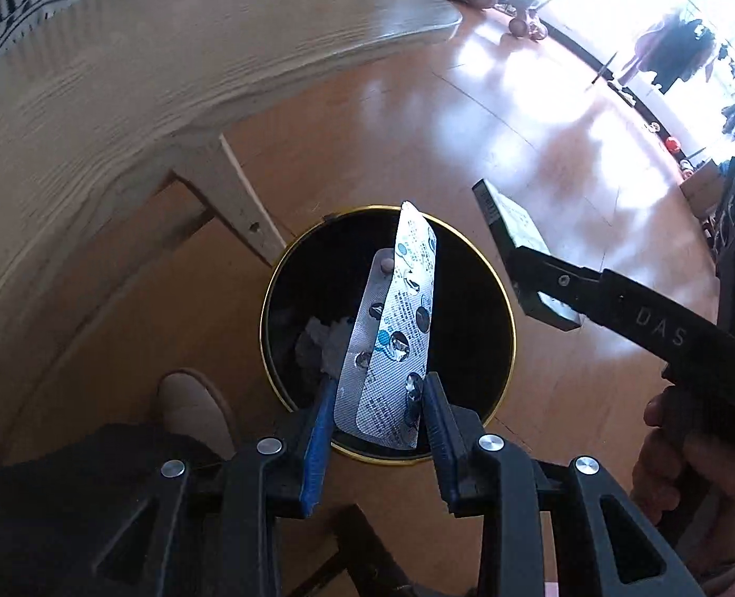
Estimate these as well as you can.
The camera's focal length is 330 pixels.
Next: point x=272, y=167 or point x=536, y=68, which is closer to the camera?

Point x=272, y=167.

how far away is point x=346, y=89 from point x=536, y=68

About 132.3 cm.

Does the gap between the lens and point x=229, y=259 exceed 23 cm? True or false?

True.

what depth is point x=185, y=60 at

About 9.4 cm.

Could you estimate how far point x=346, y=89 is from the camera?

About 79.2 cm.

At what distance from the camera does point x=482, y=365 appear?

About 34.1 cm.

